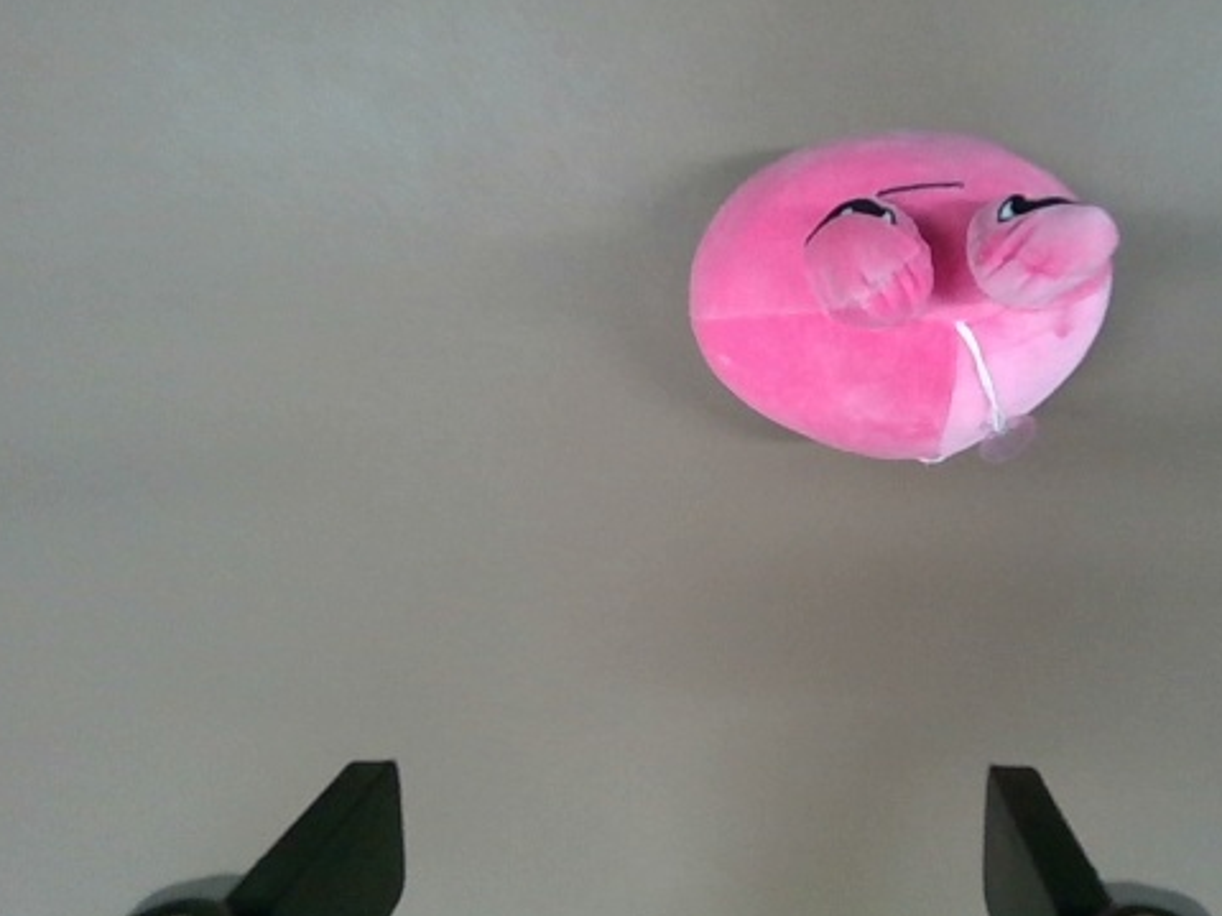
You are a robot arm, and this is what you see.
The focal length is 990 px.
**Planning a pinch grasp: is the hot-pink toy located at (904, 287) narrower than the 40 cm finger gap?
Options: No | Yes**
Yes

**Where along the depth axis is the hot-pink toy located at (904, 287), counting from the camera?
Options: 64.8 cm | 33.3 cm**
33.3 cm

